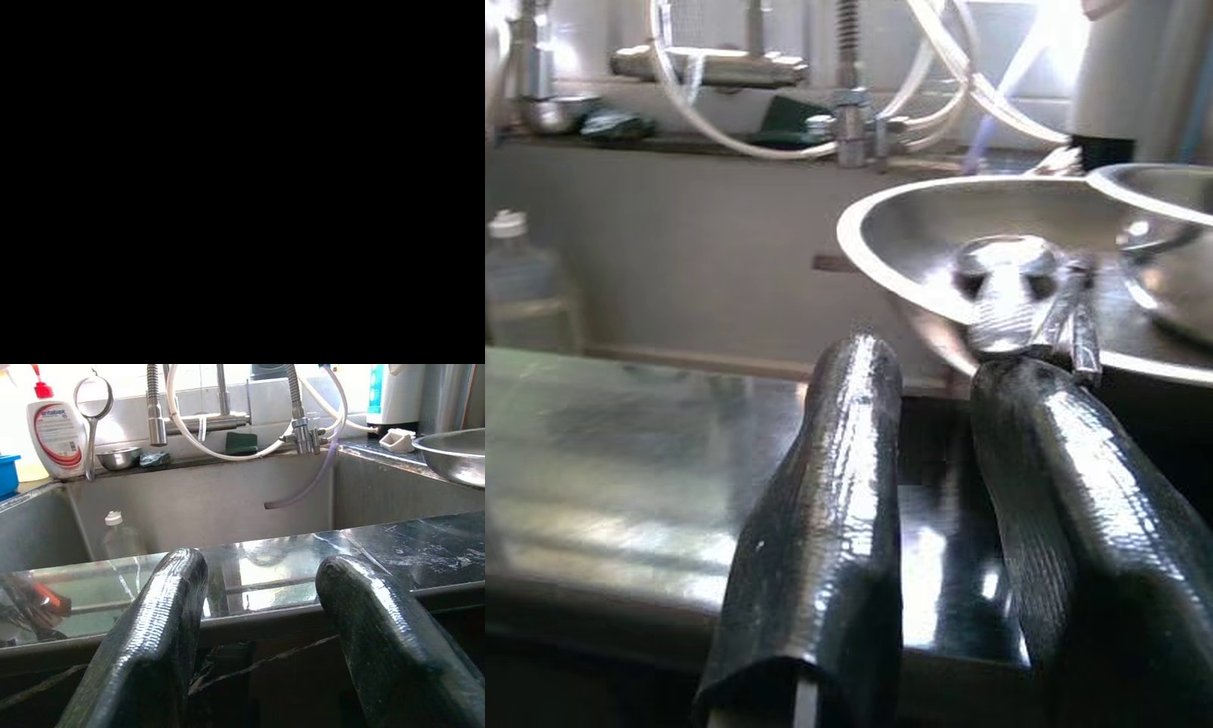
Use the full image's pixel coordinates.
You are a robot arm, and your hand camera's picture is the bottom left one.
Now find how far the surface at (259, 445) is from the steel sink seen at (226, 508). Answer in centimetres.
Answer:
14.3
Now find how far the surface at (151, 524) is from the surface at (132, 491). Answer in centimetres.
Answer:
7.3
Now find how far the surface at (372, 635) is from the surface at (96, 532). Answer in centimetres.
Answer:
62.1
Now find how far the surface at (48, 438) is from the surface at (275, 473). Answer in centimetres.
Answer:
40.5
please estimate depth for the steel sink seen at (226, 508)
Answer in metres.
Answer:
0.604
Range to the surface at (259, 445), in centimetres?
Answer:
61.5
